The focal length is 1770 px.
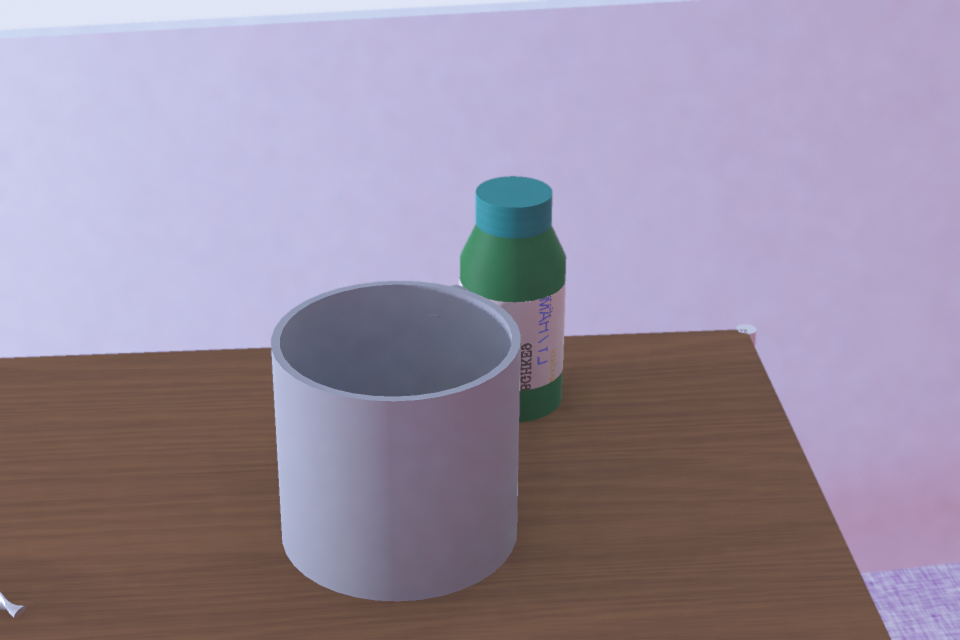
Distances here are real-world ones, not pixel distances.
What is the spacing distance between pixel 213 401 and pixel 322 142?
2.199ft

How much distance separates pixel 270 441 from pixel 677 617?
0.187m

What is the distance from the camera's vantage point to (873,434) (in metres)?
1.608

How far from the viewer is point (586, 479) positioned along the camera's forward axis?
677 mm

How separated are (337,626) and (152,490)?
11.1 centimetres

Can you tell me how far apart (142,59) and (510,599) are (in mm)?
807

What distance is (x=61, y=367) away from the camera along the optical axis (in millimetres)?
750

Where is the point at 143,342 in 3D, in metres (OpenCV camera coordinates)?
(-0.271, 0.018, 1.426)

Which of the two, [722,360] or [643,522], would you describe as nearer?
[643,522]

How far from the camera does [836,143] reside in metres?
1.460

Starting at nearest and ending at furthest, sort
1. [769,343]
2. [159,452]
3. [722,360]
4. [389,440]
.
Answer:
1. [389,440]
2. [159,452]
3. [722,360]
4. [769,343]

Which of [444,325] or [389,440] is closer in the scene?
[389,440]

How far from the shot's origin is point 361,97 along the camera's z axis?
1.363m

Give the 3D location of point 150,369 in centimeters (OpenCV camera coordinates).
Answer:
(-14.0, 2.1, 74.9)

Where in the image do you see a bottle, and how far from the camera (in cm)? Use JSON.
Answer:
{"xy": [522, 280], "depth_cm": 68.3}

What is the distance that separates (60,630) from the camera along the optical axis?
594mm

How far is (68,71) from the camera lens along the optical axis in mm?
1310

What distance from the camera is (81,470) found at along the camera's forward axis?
26.78 inches
